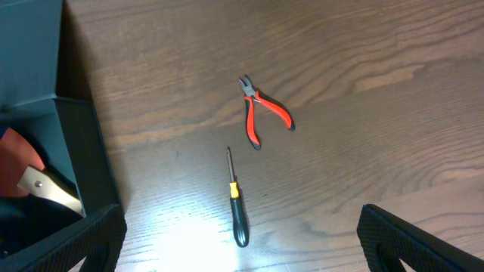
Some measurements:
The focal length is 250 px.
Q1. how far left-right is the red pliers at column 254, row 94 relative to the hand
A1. right 2.0 centimeters

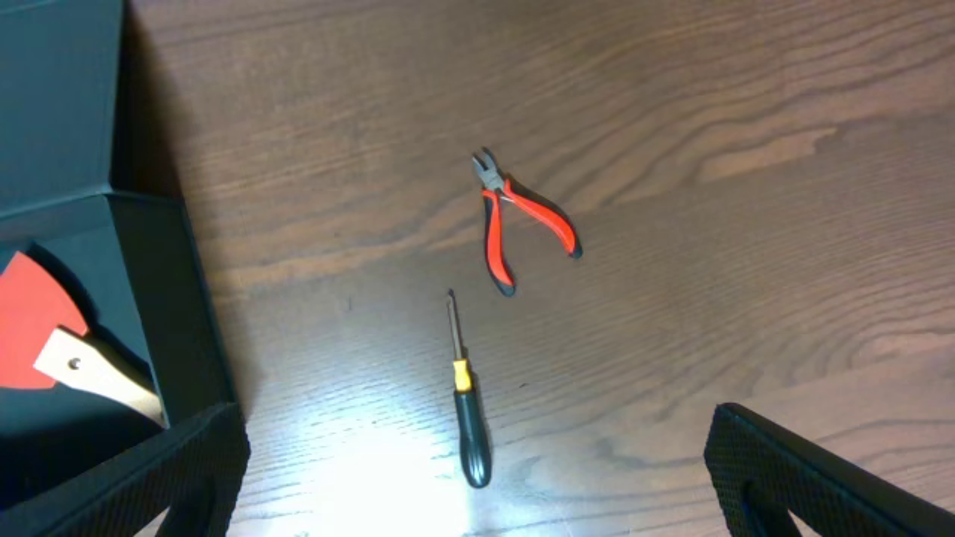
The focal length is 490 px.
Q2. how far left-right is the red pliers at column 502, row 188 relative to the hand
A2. right 2.0 centimeters

